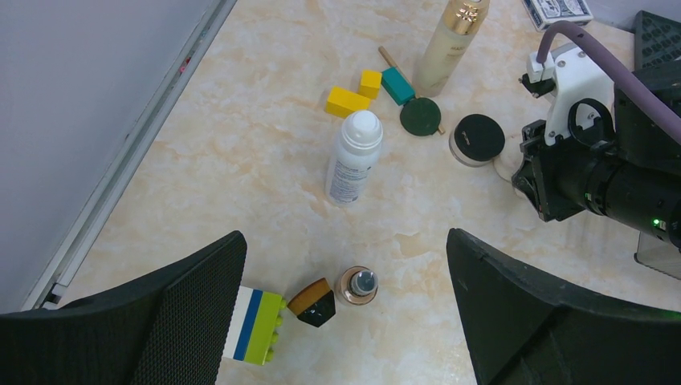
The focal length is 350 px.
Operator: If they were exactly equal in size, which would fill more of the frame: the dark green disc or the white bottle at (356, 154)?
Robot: The white bottle
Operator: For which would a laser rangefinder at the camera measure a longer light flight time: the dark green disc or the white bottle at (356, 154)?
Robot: The dark green disc
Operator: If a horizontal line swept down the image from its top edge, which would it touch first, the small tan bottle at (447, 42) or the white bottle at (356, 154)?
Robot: The small tan bottle
